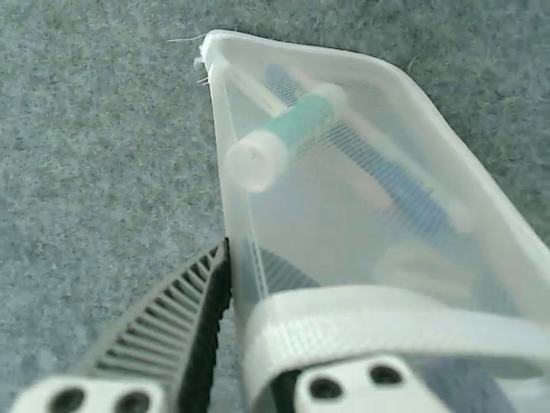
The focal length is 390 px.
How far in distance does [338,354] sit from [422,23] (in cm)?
27.7

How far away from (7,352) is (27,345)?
1.4 cm

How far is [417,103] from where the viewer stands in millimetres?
269

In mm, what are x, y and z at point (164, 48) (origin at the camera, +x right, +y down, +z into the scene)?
(-76, -109, 266)

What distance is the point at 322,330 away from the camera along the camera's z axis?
3.40 inches

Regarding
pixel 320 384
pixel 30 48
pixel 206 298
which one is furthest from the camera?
pixel 30 48

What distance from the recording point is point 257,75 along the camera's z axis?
243 mm

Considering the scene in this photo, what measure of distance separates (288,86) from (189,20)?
3.46 inches

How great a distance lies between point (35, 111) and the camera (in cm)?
25.6

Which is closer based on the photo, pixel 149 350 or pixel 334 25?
pixel 149 350

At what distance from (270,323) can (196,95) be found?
0.212 meters

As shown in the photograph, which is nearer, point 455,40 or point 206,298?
point 206,298

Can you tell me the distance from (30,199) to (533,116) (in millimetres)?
363

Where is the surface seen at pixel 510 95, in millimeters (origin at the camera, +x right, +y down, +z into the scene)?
(176, -84, 291)

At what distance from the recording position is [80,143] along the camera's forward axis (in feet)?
0.848

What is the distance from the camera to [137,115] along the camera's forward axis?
0.861ft

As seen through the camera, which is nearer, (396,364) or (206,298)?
(396,364)

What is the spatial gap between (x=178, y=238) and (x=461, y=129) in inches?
8.64

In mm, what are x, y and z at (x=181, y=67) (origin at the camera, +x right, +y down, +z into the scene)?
(-64, -97, 267)

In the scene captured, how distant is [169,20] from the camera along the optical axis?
0.266m

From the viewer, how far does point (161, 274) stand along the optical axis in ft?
0.872

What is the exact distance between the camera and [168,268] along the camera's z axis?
0.266m

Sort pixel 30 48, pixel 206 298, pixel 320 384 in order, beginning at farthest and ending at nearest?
pixel 30 48 > pixel 206 298 > pixel 320 384
